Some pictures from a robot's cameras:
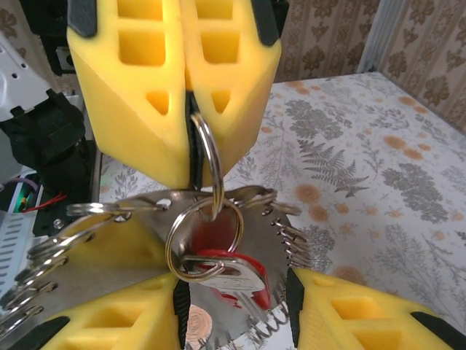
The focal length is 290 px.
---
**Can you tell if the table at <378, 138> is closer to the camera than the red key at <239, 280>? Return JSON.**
{"result": false}

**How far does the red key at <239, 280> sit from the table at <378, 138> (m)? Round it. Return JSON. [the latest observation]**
{"result_m": 0.56}

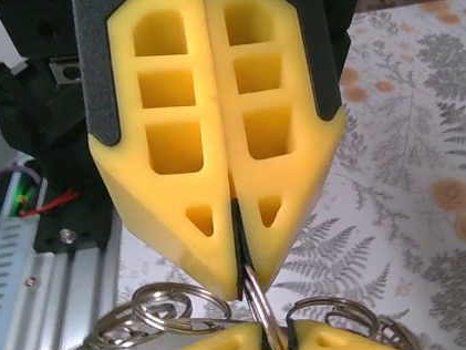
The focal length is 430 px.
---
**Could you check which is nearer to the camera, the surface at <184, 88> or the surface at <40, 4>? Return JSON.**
{"result": "surface at <184, 88>"}

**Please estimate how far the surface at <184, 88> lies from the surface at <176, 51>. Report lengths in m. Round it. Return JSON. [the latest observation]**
{"result_m": 0.01}

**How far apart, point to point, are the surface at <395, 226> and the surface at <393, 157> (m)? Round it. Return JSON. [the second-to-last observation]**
{"result_m": 0.16}

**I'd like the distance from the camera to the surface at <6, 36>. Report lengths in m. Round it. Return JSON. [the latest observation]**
{"result_m": 0.36}

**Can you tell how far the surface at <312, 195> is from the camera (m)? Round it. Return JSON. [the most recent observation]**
{"result_m": 0.09}

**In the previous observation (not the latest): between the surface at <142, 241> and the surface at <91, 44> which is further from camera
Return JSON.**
{"result": "surface at <142, 241>"}

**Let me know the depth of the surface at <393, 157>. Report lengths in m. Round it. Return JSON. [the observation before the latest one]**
{"result_m": 0.52}

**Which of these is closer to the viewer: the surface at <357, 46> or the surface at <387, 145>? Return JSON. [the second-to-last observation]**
{"result": "surface at <387, 145>"}

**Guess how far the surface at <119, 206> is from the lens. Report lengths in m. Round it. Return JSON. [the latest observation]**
{"result_m": 0.09}

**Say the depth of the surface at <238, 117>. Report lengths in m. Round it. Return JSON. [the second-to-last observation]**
{"result_m": 0.07}

